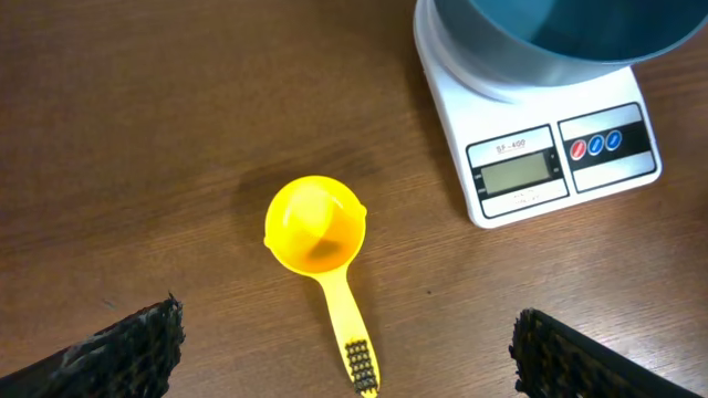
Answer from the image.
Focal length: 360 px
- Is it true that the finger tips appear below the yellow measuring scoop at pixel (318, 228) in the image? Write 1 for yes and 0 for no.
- 1
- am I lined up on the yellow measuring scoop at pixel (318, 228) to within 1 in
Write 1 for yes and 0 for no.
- 0
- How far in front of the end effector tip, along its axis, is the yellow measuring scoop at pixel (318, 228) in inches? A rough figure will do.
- about 6 in
